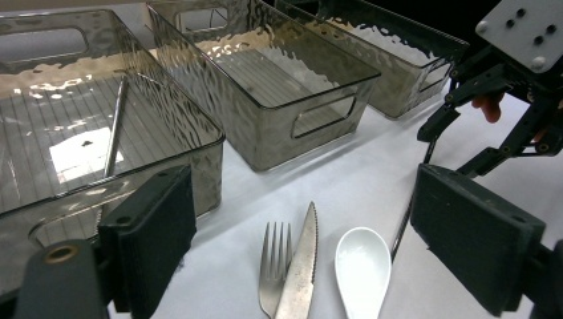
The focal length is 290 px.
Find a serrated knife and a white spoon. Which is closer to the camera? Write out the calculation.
Serrated knife: pixel (299, 266), depth ≈ 20.7 cm
White spoon: pixel (363, 259), depth ≈ 23.0 cm
Depths: 20.7 < 23.0
Closer to the camera: serrated knife
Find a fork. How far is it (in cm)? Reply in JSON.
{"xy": [274, 263], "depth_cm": 21.5}
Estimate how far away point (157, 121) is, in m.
0.31
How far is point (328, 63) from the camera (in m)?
0.35
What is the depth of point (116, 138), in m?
0.28
